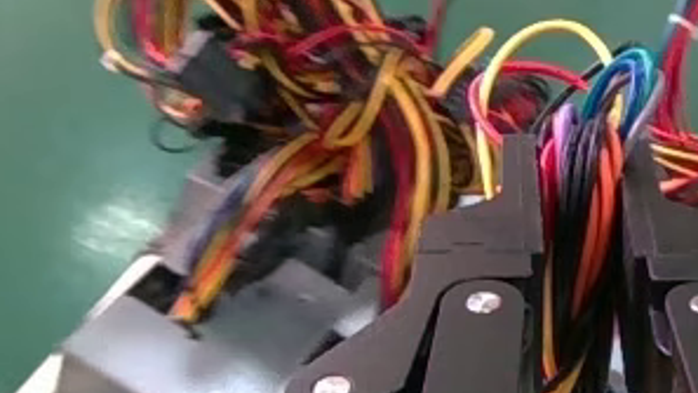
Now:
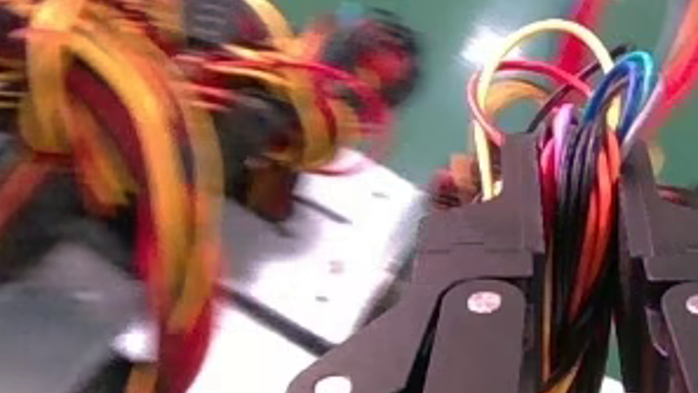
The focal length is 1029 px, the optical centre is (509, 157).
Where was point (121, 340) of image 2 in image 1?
[340, 324]
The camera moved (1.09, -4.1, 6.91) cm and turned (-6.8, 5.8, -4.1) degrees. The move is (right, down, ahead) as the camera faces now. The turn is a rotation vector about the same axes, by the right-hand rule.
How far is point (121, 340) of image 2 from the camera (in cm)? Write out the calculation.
Match in image 1: (340, 324)
Lens distortion: small
With the camera's turn undone = (340, 324) rotated by (6.8, -5.8, 4.1) degrees = (226, 186)
Parallax in y = 186 - 340 = -154 px
Pixels from centre = 186 - 157 = 29 px
Depth = (focal length * move down - pixels from centre * move ahead) / parallax = (1029 * (-4.1) - 29 * 6.91) / (-154) = (-4218.9 - 200.39) / (-154) = -4419.29 / (-154) = 28.7 cm
